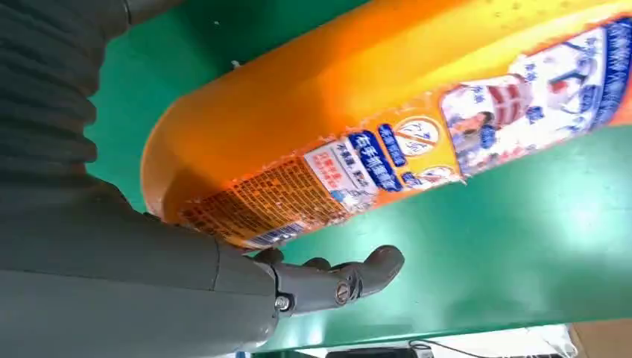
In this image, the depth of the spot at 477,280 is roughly 0.41m.
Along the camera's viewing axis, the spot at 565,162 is 0.22m out.
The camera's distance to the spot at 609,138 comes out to 0.20m.
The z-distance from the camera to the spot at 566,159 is 0.22m.
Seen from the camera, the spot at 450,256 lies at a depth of 0.35m.
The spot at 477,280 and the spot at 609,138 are 0.26m apart.
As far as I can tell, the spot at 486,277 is 0.40m from the camera.
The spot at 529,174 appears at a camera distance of 0.23m.
